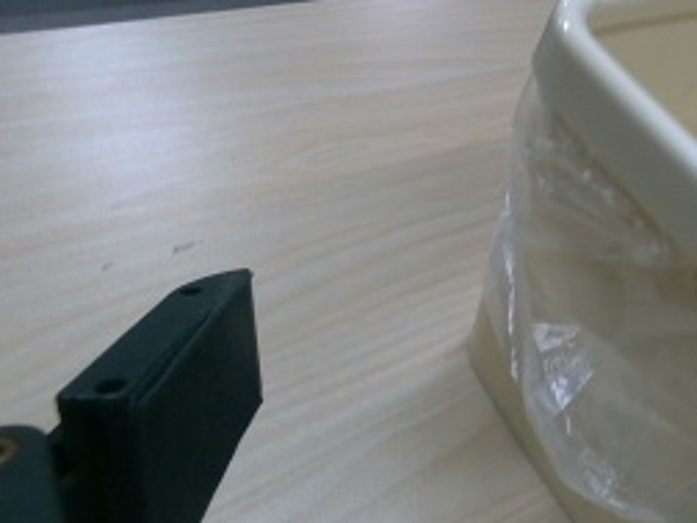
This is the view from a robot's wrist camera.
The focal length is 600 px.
Question: Please compare the spot at column 81, row 56 and the spot at column 330, row 336 and say which is nearer to the camera.
Answer: The spot at column 330, row 336.

Question: Where along the depth axis is the spot at column 537, row 283, counting from the camera?
Answer: 16.5 centimetres.

Question: From where the camera stands, is the spot at column 695, row 327 or the spot at column 540, row 369 closer?
Answer: The spot at column 695, row 327.

